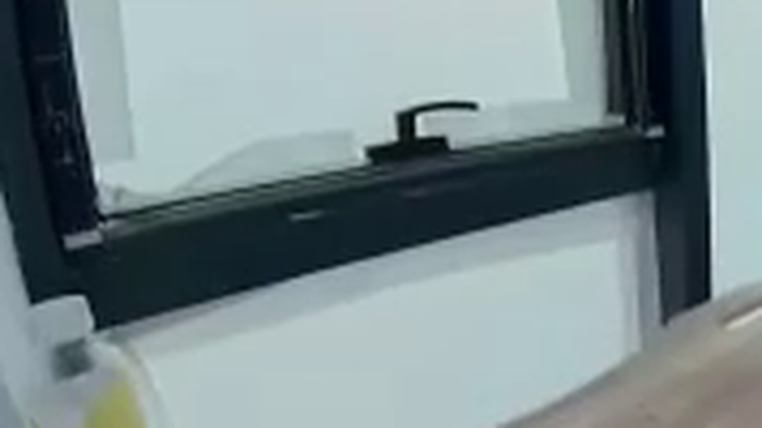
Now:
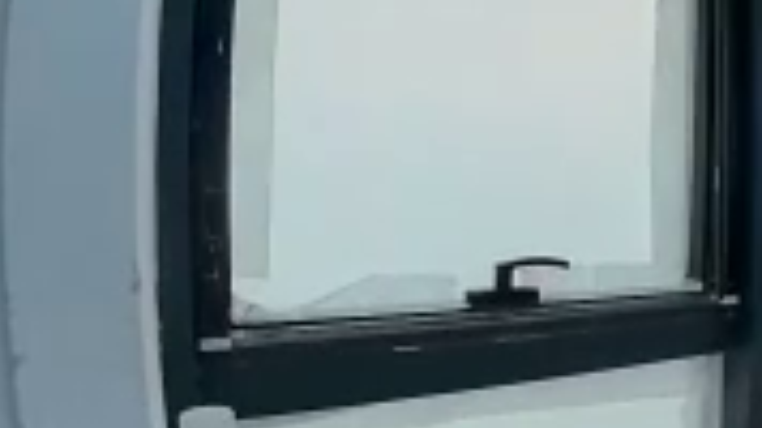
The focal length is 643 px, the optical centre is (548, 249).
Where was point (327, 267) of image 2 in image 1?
[204, 136]
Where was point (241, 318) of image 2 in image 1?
[110, 207]
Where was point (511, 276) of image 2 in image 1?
[414, 124]
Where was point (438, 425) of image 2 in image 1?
[355, 297]
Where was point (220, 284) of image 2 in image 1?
[78, 169]
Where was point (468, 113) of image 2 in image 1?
out of view
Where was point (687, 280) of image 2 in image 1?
[607, 114]
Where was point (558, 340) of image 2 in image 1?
[473, 189]
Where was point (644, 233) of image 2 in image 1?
[557, 66]
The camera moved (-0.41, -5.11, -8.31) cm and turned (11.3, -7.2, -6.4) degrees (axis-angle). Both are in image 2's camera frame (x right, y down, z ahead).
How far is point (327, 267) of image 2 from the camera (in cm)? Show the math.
Same point in image 1: (204, 136)
Lens distortion: too large to triangulate
Depth ~ 82.8 cm
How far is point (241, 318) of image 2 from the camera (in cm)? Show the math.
Same point in image 1: (110, 207)
Lens distortion: too large to triangulate
Depth ~ 74.0 cm
